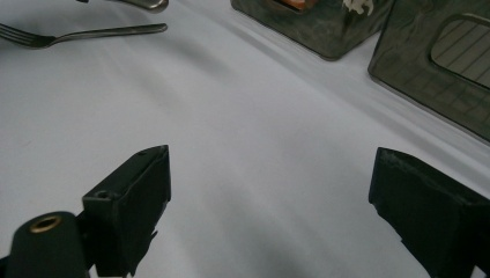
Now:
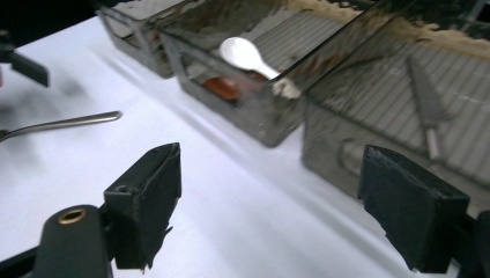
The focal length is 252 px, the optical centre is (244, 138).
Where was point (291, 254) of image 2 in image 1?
[356, 157]
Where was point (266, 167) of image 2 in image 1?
[327, 78]
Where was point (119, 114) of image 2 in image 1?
[165, 26]
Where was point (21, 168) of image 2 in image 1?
[69, 69]
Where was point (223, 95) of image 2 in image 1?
[285, 0]
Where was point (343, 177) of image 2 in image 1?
[424, 83]
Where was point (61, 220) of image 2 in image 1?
on the gripper
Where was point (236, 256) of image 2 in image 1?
[294, 155]
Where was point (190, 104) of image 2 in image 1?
[241, 20]
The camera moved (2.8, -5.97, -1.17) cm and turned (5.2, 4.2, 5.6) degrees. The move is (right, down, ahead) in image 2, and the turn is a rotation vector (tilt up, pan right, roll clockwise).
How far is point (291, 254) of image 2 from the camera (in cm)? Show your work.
Same point in image 1: (356, 157)
Lens distortion: small
Without the rotation = (356, 157) rotated by (-5.2, -4.2, -5.6) degrees = (338, 169)
Parallax in y = 169 - 254 = -85 px
Pixels from centre = 169 - 138 = 31 px
Depth = (focal length * move down - pixels from centre * move ahead) / parallax = (252 * (-5.97) - 31 * (-1.17)) / (-85) = (-1504.44 - (-36.27)) / (-85) = -1468.17 / (-85) = 17.3 cm
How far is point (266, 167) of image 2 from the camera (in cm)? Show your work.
Same point in image 1: (327, 78)
Lens distortion: small
Without the rotation = (327, 78) rotated by (-5.2, -4.2, -5.6) degrees = (301, 96)
Parallax in y = 96 - 167 = -71 px
Pixels from centre = 96 - 138 = -42 px
Depth = (focal length * move down - pixels from centre * move ahead) / parallax = (252 * (-5.97) - (-42) * (-1.17)) / (-71) = (-1504.44 - 49.14) / (-71) = -1553.58 / (-71) = 21.9 cm
